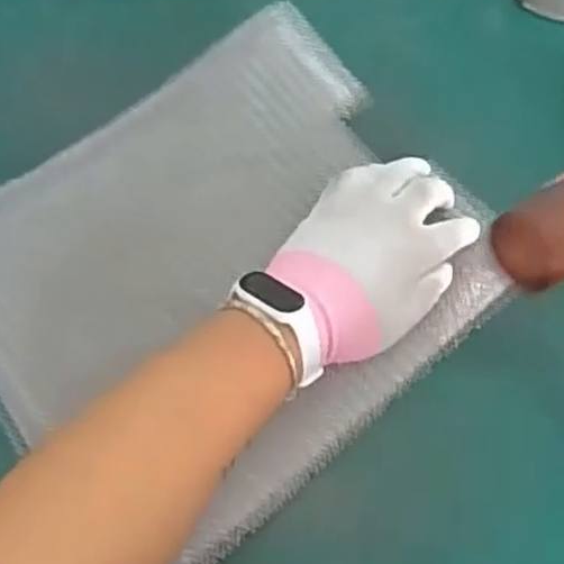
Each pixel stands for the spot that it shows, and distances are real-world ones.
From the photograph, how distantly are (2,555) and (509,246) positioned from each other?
278 millimetres

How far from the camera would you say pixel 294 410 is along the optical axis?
1.634ft

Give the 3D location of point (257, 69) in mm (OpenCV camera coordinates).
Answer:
(-18, -158, 567)

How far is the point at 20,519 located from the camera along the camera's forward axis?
0.348 metres

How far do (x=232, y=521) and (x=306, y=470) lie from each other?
2.04 inches

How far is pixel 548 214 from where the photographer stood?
0.417 m

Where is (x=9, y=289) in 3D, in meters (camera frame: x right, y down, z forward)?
(-0.174, 0.003, 0.512)

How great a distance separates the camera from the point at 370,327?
480mm

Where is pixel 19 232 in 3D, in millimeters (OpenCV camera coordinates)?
(-174, -35, 526)

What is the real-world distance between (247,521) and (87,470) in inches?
5.43

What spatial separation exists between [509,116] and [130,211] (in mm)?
313

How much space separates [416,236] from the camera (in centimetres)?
50.4

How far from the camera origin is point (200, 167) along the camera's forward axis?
1.787 feet

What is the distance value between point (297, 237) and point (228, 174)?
0.227 ft

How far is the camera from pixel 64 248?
1.716 ft

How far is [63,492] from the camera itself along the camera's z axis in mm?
358

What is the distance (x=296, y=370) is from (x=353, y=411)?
68mm

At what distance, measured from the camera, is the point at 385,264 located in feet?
1.616
